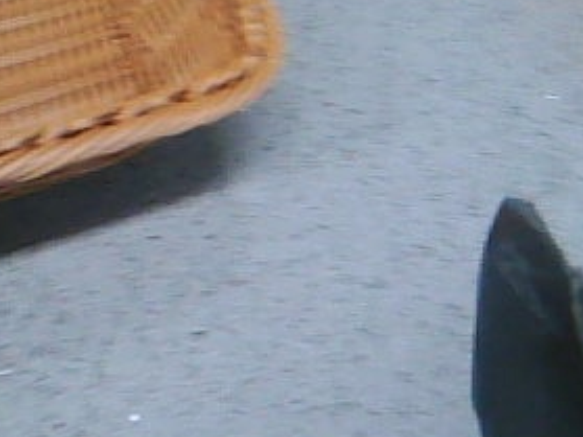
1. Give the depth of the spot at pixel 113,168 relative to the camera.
Its depth is about 0.379m.
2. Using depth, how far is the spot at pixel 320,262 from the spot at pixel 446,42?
The distance is about 0.124m.
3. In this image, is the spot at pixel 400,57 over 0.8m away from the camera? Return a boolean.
False
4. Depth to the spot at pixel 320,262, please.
Approximately 0.367m.
